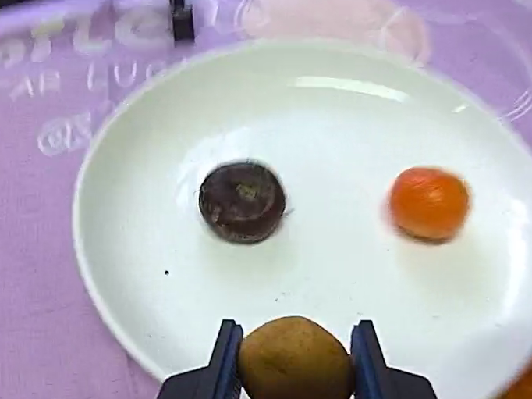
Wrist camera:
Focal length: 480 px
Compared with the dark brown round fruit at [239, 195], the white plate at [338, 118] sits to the right in the photo.
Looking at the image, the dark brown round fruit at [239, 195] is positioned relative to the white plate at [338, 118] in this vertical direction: down.
